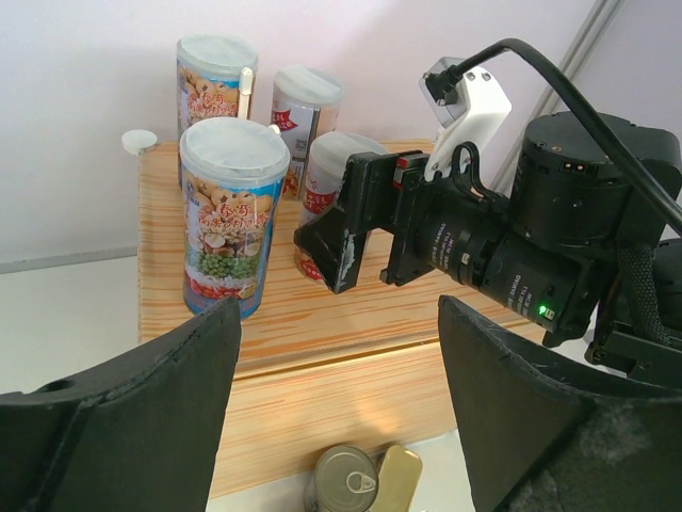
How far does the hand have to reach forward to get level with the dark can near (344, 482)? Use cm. 2.0
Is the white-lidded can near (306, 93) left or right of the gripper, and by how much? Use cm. 3.1 to the left
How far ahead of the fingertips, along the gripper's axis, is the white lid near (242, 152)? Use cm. 12.7
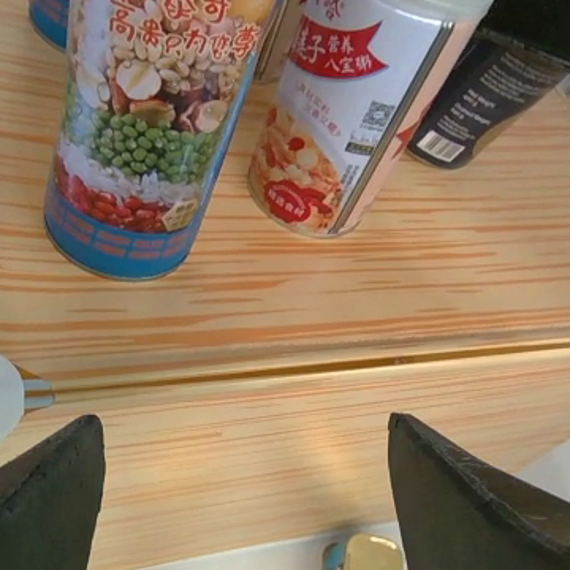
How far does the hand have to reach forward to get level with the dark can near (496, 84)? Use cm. 22.1
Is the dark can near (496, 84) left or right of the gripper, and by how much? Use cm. 12.6 to the right
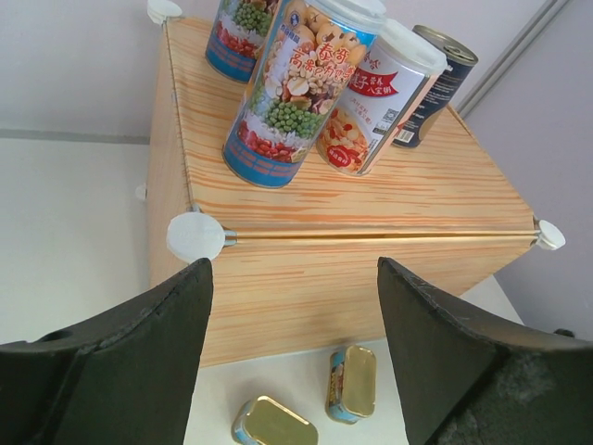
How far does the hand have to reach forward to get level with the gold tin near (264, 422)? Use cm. 1.1
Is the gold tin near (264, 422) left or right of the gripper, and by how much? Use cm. 4.0 to the left
